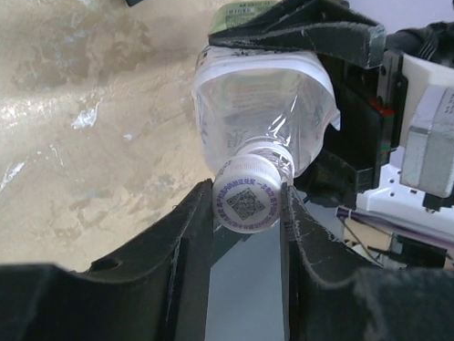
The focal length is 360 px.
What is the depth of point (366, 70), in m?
0.219
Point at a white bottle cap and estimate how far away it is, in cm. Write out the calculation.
Location: (248, 181)
Endpoints: (247, 154), (247, 232)
Apparent size = 232 - 154 = 78 px
Physical size ≈ 3.1 cm
Distance from the camera = focal length * physical size / apparent size = 360 * 3.1 / 78 = 14.3 cm
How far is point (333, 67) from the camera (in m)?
0.230
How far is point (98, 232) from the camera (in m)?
0.333
